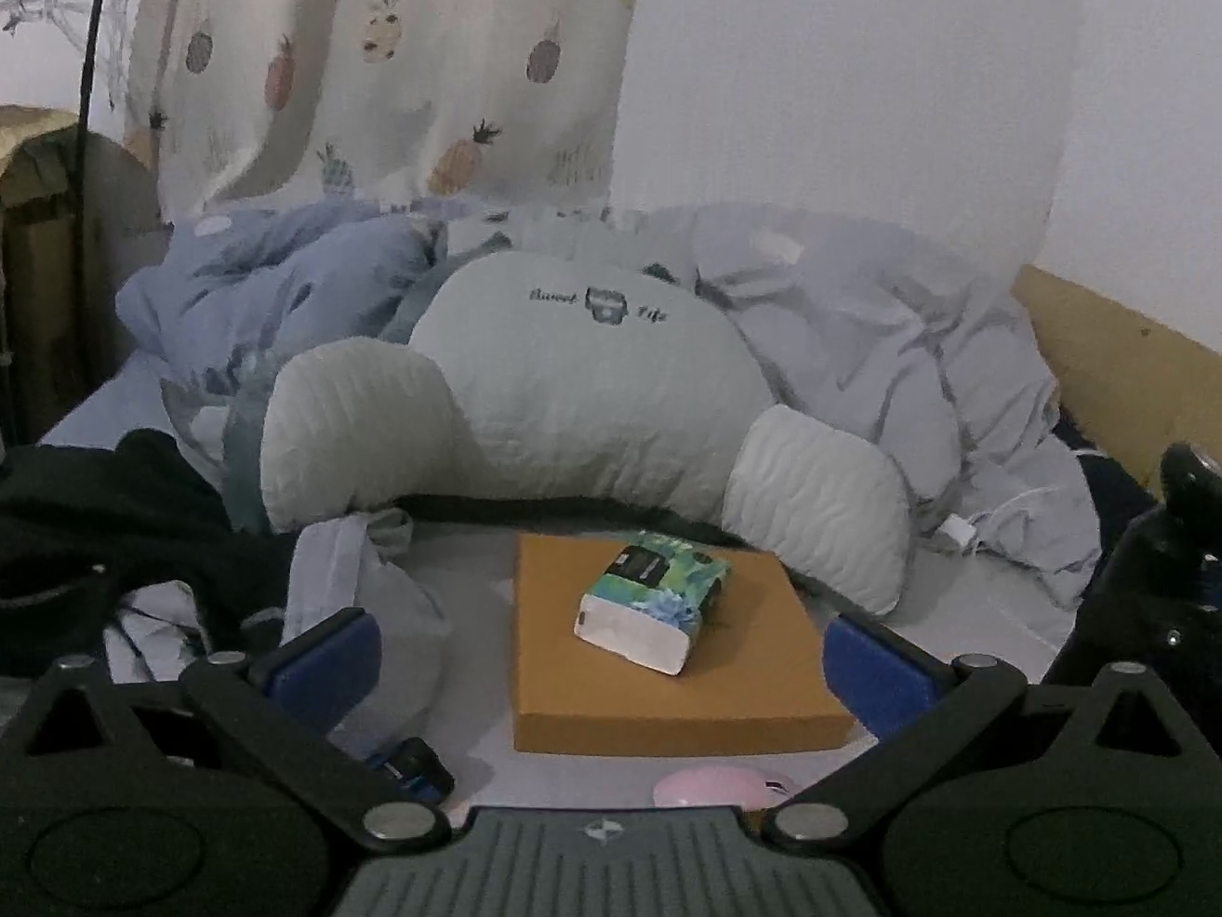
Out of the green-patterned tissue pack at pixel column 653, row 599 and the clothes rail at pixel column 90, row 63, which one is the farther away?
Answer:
the clothes rail
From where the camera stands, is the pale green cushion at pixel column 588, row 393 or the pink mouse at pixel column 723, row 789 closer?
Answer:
the pink mouse
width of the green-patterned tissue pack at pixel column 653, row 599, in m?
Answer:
0.094 m
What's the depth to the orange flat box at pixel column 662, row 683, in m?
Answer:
0.540 m
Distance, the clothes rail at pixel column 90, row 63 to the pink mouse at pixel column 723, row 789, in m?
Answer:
1.510 m
